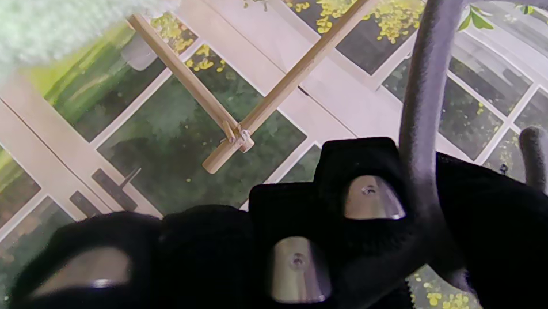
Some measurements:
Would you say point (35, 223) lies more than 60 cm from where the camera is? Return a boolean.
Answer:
False
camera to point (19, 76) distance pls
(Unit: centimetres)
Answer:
~46.3 cm
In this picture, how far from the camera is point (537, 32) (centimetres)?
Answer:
~49.7 cm
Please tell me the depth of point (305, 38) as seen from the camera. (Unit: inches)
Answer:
~18.3 in
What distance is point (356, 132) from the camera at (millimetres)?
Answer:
~439 mm
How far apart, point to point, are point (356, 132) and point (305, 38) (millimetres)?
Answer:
~160 mm
